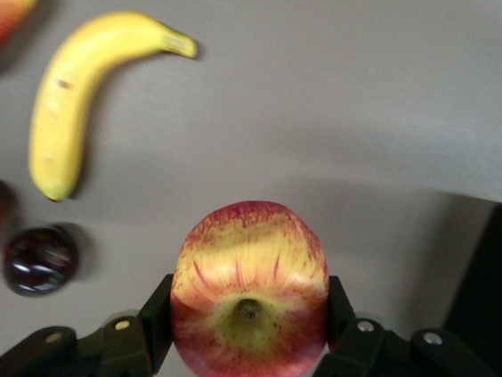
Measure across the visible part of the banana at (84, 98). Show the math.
Real span ≈ 16.0 cm
Opposite edges: (29, 159), (156, 20)
Span in the image = √((156 − 29)² + (159 − 20)²) = 188 px
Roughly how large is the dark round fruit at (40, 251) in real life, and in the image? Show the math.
Real span ≈ 5.8 cm
Opposite edges: (40, 228), (40, 295)
Span in the image = 295 − 228 = 67 px
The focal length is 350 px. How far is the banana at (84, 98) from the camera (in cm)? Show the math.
Distance from the camera = focal length × real span / span in the image = 350 × 16.0 / 188 = 29.8 cm
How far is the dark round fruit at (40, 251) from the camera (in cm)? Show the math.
Distance from the camera = focal length × real span / span in the image = 350 × 5.8 / 67 = 30.3 cm
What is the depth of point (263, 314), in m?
0.131
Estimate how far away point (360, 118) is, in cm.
33.7
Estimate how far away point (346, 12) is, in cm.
32.0
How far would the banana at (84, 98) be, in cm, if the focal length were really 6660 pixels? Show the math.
Distance from the camera = focal length × real span / span in the image = 6660 × 16.0 / 188 = 566.8 cm
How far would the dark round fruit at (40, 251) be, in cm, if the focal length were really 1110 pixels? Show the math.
Distance from the camera = focal length × real span / span in the image = 1110 × 5.8 / 67 = 96.1 cm
